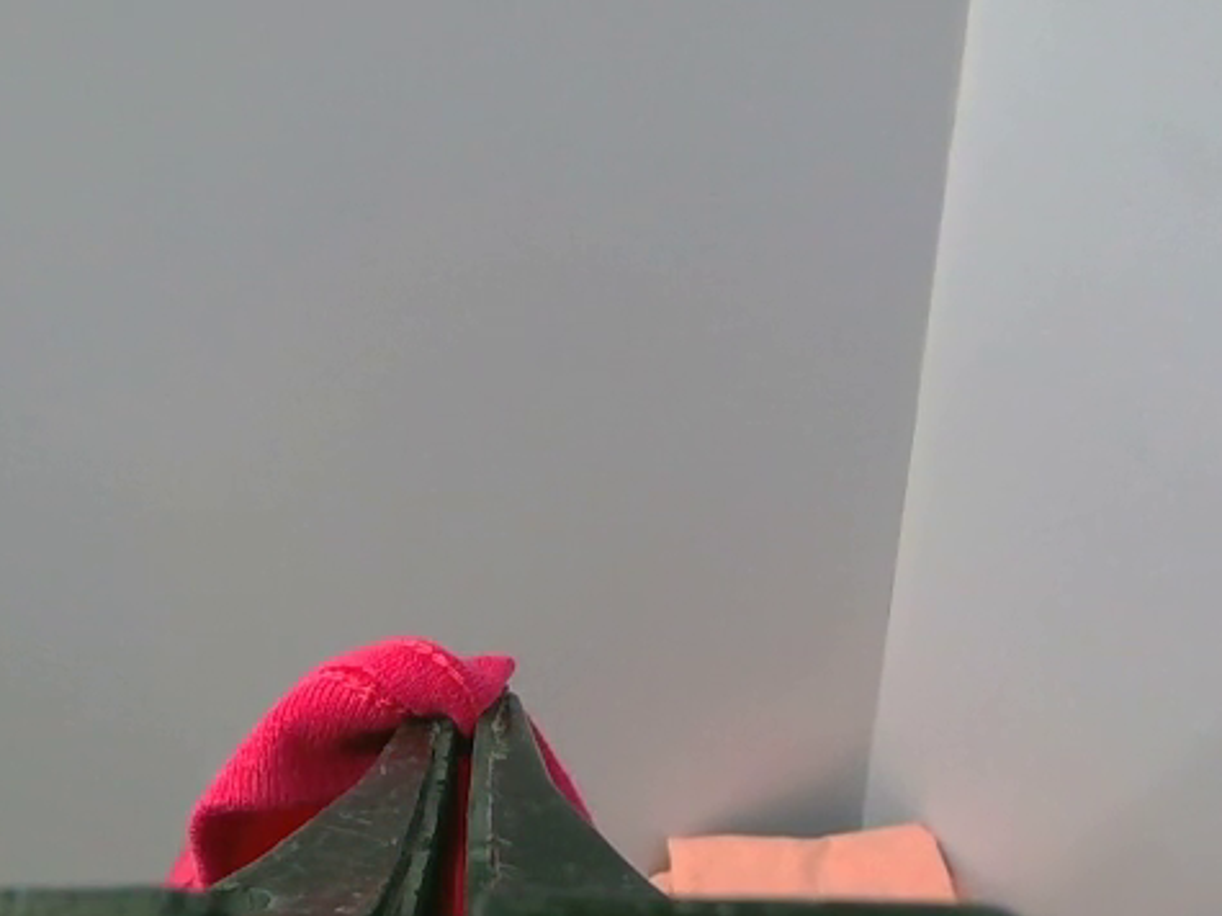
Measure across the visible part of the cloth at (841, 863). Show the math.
Real size ~ 22.0 cm
Edge pixels: (670, 863), (945, 863)
Size in the image = 945 - 670 = 275 px
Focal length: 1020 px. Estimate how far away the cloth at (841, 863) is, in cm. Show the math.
Depth = focal length * real size / size in the image = 1020 * 22.0 / 275 = 81.6 cm
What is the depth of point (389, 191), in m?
0.536
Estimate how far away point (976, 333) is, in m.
0.636
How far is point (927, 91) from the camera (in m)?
0.590
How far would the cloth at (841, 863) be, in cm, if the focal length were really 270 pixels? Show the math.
Depth = focal length * real size / size in the image = 270 * 22.0 / 275 = 21.6 cm
